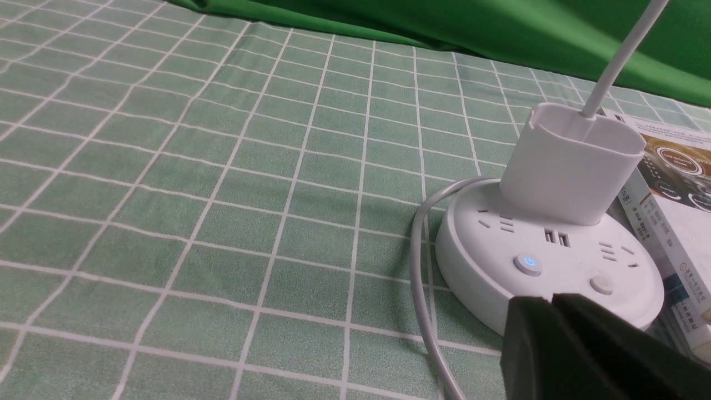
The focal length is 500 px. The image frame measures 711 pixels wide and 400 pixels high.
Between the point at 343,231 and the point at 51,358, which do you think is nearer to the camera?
the point at 51,358

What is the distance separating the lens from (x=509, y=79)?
61.2 centimetres

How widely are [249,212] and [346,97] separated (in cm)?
21.0

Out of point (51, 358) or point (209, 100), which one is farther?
point (209, 100)

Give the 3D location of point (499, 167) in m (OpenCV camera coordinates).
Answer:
(0.125, -0.034, 0.444)

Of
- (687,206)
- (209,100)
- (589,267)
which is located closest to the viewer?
(589,267)

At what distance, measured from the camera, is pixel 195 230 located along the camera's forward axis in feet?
1.05

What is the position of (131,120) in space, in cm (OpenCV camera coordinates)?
(-18.6, -7.1, 41.6)

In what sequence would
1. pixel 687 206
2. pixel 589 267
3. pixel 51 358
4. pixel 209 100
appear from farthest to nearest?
pixel 209 100
pixel 687 206
pixel 589 267
pixel 51 358

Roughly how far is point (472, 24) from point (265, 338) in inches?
20.88

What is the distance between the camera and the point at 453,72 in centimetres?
60.6

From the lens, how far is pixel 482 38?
2.165ft

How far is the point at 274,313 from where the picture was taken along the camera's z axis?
279 mm

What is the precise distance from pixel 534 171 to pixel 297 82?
0.29 meters

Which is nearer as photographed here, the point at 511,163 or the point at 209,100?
the point at 511,163

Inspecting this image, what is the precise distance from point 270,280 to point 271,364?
5.7 centimetres

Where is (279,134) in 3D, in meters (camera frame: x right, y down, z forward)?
(-0.067, -0.062, 0.431)

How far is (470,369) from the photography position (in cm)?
26.7

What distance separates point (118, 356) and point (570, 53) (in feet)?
2.04

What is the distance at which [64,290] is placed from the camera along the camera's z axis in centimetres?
27.2

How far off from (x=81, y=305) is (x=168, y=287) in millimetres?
43

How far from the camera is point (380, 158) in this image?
425 mm

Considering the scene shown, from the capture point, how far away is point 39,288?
27.0 centimetres
